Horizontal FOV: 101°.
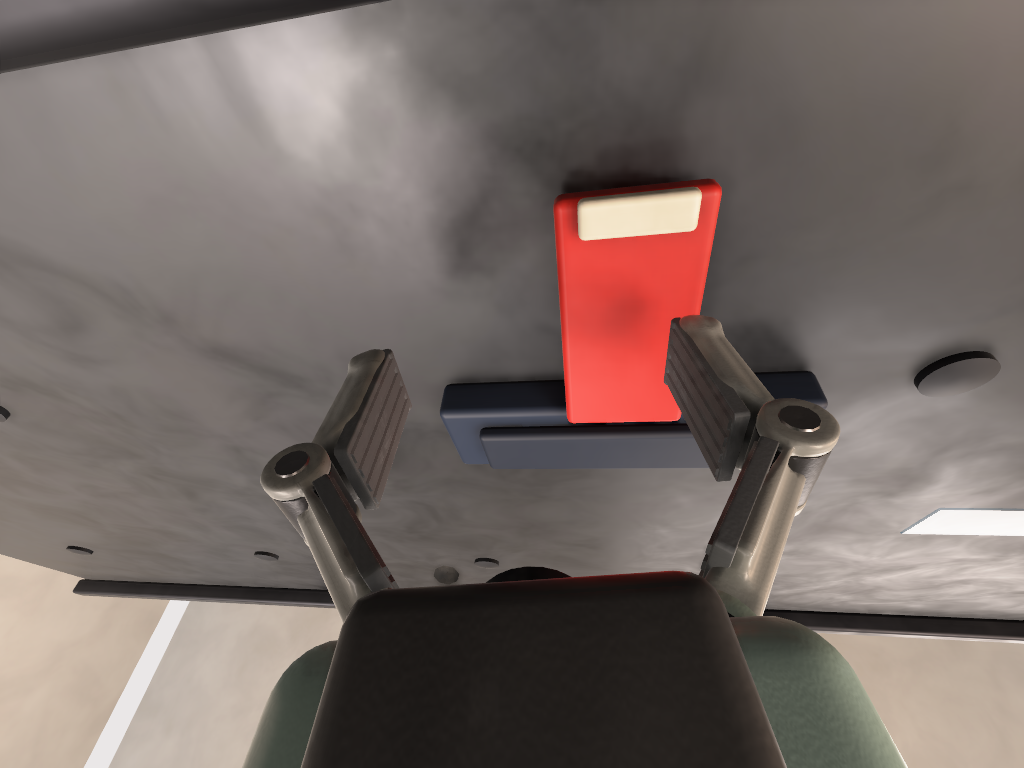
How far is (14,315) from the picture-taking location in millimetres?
208

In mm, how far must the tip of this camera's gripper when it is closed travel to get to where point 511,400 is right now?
76

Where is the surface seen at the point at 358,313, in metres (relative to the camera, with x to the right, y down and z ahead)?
(-0.069, -0.032, 0.191)

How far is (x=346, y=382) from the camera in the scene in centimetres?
12.4

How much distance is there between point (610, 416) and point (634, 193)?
95mm

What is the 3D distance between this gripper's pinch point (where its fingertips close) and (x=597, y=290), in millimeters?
39

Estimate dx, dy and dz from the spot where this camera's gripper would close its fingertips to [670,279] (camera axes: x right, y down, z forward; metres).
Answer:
(0.047, -0.031, 0.007)

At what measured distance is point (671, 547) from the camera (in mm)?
405

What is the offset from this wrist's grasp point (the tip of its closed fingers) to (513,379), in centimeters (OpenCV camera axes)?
(-0.6, 0.2, 8.5)

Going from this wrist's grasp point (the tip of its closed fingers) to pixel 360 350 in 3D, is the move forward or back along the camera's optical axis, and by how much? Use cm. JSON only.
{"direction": "forward", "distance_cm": 7.5}

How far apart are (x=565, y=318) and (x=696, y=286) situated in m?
0.046

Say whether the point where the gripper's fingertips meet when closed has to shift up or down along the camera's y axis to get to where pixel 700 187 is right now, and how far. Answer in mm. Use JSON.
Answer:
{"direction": "up", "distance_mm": 54}

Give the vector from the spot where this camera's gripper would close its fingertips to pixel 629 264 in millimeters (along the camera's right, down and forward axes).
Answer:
(32, -35, 5)

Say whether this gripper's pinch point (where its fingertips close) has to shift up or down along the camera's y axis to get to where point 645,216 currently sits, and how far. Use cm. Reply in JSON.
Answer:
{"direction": "up", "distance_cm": 4.5}

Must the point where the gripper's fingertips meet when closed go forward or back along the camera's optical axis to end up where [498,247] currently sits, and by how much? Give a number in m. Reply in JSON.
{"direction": "forward", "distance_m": 0.023}

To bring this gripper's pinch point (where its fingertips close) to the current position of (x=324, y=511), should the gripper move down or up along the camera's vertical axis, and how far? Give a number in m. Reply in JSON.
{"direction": "down", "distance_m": 0.030}

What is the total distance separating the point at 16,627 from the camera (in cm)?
208.5

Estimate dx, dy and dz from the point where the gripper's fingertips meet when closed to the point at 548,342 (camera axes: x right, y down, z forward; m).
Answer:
(0.011, -0.015, 0.061)

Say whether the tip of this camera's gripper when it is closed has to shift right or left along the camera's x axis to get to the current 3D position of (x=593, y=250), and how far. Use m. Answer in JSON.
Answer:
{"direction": "right", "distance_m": 0.020}

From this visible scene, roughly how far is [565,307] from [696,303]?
0.045 m
